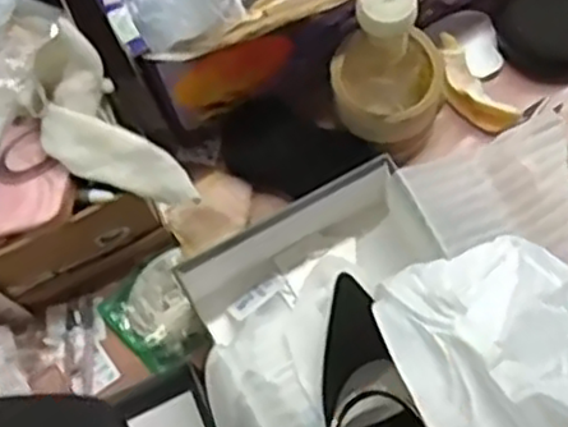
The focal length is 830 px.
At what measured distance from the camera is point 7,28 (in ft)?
2.231

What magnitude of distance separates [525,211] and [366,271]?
13.2 cm

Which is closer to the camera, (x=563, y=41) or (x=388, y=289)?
(x=388, y=289)

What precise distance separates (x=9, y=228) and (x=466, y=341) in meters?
0.313

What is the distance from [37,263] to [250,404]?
201 millimetres

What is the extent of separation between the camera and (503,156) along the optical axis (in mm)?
616

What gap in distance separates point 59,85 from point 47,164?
0.056 m

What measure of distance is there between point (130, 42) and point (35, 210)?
0.131 m

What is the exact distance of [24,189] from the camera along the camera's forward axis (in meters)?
0.592

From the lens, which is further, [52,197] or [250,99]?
[250,99]

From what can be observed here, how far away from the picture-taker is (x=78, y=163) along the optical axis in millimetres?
578

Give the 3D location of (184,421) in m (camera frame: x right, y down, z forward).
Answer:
(-0.073, 0.154, 0.632)

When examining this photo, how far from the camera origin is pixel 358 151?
2.222 ft

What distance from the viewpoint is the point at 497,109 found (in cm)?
67.3

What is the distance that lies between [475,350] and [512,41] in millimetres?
316

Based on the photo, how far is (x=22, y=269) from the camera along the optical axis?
0.625 meters

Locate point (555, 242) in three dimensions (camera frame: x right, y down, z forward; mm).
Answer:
(203, 21, 601)

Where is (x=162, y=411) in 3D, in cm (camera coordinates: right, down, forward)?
(-8.9, 14.7, 63.4)

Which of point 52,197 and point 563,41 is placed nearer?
point 52,197

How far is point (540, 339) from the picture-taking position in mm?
500

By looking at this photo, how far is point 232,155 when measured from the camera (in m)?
0.688
